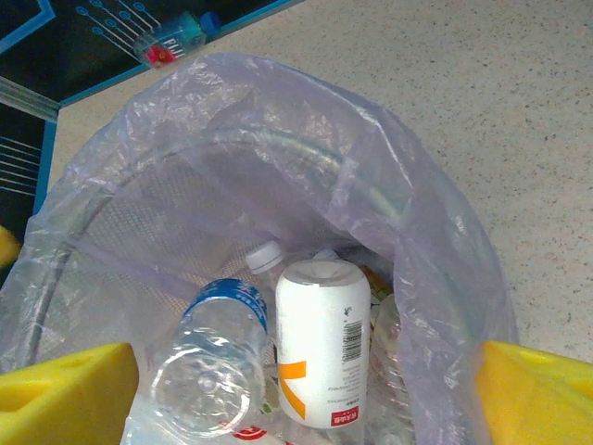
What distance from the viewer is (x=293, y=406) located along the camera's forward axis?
250mm

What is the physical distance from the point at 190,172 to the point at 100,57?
0.668m

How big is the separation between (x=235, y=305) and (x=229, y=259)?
7.9cm

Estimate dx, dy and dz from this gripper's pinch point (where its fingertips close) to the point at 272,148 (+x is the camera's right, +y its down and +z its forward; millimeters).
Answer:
(-12, -67, 61)

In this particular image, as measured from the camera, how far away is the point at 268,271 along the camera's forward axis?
0.313 m

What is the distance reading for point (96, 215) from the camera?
0.218 m

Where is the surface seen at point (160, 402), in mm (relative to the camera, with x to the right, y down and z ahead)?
(-74, 95, 194)

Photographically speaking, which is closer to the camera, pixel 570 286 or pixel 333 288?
pixel 333 288

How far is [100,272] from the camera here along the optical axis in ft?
0.796

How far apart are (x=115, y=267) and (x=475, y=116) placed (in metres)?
0.376

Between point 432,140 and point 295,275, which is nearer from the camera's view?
point 295,275

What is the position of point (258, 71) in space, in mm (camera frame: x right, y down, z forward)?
(-16, -63, 147)

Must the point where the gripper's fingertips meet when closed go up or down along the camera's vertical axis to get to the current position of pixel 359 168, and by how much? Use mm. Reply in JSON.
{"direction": "up", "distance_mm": 56}

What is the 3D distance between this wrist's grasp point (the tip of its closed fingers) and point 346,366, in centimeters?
15.9

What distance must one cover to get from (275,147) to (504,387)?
114 mm

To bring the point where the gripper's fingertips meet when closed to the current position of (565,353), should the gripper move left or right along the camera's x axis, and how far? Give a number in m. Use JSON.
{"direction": "right", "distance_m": 0.233}

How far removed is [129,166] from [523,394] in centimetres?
19.6

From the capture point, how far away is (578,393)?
0.065 metres

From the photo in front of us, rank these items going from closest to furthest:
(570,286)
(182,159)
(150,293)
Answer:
(182,159), (150,293), (570,286)

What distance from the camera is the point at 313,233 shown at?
0.327 metres

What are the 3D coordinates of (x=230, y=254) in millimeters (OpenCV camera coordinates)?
(-59, 25, 315)

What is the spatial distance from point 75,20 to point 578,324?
821 mm

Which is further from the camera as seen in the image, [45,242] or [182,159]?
[45,242]

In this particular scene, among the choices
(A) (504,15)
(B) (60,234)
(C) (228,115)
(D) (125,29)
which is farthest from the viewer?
(D) (125,29)

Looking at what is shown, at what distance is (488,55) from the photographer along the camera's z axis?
15.42 inches

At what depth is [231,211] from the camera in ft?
0.856

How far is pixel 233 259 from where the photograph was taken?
323mm
